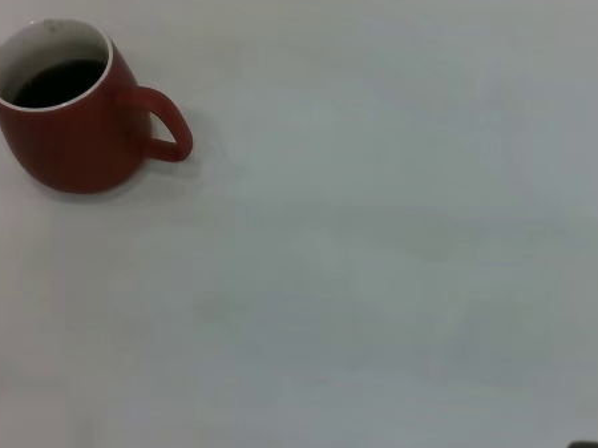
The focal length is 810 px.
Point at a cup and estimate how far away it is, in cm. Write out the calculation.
Position in the image: (72, 136)
Endpoints: (7, 142), (133, 79)
Apparent size = sqrt((133 - 7)^2 + (142 - 79)^2) = 141 px
Actual size: about 9.4 cm
Distance from the camera = focal length * actual size / apparent size = 810 * 9.4 / 141 = 54.0 cm
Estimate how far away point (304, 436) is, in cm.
48.9
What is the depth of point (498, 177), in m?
0.587
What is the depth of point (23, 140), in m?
0.527
